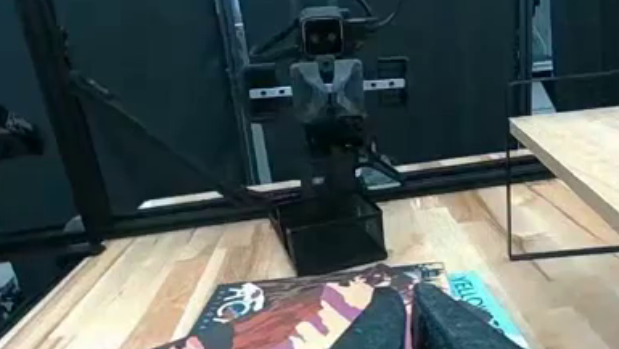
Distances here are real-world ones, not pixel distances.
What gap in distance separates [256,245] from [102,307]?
19.3 centimetres

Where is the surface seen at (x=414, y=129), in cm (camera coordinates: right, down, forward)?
(31.1, -13.1, 153.5)

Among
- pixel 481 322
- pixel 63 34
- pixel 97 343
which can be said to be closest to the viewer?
pixel 481 322

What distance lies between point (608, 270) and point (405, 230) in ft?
0.793

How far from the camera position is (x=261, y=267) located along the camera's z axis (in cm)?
60.1

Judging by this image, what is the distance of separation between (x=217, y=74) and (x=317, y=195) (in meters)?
0.971

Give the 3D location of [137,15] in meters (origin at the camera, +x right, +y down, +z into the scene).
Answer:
(-0.462, -0.428, 1.494)

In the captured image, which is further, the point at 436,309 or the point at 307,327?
the point at 307,327

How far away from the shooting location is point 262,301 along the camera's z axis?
0.449 m

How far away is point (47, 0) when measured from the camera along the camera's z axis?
0.699 metres

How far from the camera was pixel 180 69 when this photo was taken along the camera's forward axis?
5.018 ft

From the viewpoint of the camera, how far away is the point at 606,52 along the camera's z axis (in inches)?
57.60

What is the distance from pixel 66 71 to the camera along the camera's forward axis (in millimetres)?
710

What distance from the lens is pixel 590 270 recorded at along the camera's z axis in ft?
1.537

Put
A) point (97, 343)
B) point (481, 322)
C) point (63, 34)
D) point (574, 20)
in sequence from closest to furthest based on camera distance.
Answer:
point (481, 322)
point (97, 343)
point (63, 34)
point (574, 20)

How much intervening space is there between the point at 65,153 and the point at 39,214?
3.247 feet

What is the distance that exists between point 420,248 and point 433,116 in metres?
1.006

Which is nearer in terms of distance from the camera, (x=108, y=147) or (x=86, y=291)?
(x=86, y=291)

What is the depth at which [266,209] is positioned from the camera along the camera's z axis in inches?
30.32

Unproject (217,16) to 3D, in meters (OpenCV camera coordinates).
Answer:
(-0.244, -0.425, 1.479)

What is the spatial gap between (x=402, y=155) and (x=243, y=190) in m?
0.874

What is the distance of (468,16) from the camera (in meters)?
1.455

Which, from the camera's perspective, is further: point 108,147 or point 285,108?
point 108,147
